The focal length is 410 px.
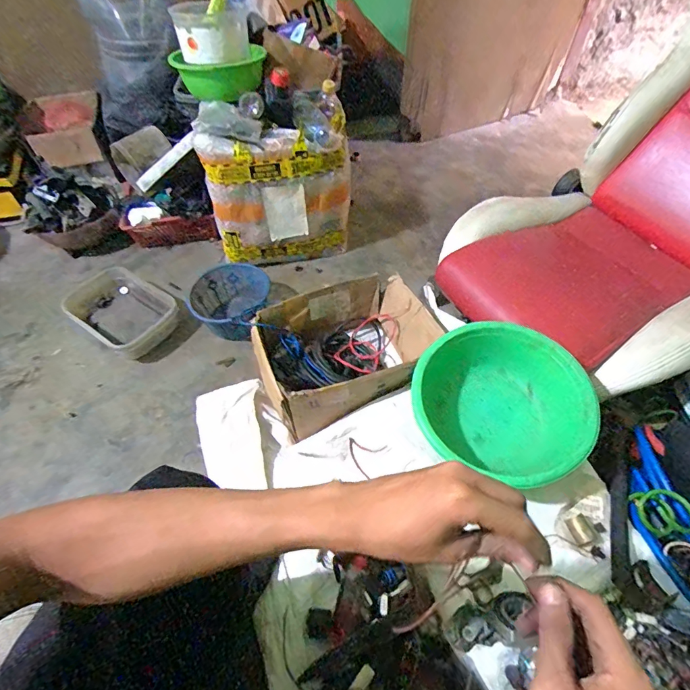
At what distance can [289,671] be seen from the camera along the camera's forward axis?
0.61 meters

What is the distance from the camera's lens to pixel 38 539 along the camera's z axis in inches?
10.74

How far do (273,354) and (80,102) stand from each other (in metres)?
0.98

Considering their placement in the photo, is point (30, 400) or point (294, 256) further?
point (294, 256)

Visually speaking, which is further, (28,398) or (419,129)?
(419,129)

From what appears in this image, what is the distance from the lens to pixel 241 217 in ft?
3.21

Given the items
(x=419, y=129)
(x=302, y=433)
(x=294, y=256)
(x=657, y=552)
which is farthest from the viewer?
(x=419, y=129)

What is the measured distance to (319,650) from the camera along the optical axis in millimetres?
616

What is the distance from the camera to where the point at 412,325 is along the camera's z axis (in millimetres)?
820

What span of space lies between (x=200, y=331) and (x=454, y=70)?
3.923 ft

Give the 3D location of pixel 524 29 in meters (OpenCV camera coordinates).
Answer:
(0.588, -1.036, 1.360)

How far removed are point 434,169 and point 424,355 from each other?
91.5 centimetres

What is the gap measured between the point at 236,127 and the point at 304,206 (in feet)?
0.72

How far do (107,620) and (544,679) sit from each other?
594mm

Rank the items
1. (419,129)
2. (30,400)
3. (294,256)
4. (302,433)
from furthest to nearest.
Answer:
(419,129)
(294,256)
(30,400)
(302,433)

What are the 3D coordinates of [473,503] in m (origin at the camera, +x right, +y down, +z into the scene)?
(0.081, 0.100, 0.262)

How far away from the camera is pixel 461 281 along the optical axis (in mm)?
837

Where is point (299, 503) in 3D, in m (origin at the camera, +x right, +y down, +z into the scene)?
(-0.032, 0.112, 0.293)

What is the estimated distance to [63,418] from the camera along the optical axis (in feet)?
2.86

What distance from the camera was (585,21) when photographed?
1496mm

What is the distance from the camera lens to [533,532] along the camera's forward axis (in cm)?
26.0

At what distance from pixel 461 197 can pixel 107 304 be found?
111.4cm

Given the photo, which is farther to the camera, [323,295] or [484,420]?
[323,295]
